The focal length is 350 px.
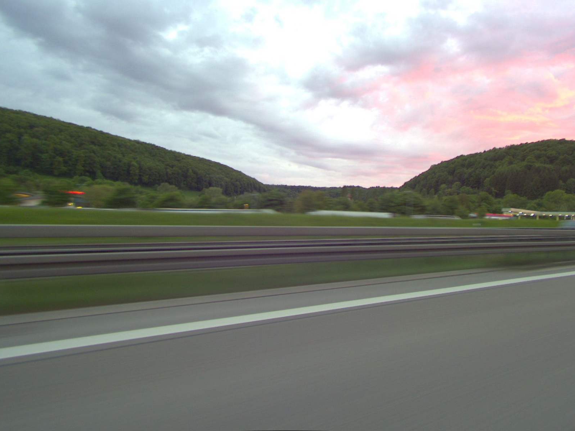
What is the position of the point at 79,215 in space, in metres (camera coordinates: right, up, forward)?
(-14.57, 0.01, 24.75)

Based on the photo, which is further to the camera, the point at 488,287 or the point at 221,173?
the point at 221,173

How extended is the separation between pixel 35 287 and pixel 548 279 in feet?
38.5

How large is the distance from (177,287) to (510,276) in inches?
365

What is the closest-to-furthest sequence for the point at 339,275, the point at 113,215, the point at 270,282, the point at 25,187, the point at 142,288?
the point at 142,288 → the point at 270,282 → the point at 339,275 → the point at 113,215 → the point at 25,187

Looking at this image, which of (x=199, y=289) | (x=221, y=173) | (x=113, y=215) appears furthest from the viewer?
(x=221, y=173)

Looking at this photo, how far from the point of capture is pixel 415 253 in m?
9.14

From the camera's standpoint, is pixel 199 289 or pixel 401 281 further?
pixel 401 281

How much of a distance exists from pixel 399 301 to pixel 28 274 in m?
5.96

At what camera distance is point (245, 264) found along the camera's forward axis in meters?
6.66

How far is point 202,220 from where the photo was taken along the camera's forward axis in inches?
1140

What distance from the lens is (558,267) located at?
12.1 meters

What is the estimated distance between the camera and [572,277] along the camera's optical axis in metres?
9.88

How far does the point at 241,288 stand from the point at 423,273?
194 inches

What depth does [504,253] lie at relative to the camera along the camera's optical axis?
1109 cm

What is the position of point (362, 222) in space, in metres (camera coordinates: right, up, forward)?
(7.99, -0.71, 37.86)

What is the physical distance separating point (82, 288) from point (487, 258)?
1297cm

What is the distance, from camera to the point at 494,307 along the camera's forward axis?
20.4 feet

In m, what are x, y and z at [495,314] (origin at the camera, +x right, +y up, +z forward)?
(3.45, -1.58, 5.84)

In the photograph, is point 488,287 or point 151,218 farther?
point 151,218

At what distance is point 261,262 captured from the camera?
270 inches

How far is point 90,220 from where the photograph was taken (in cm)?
2459

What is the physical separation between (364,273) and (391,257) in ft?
2.56
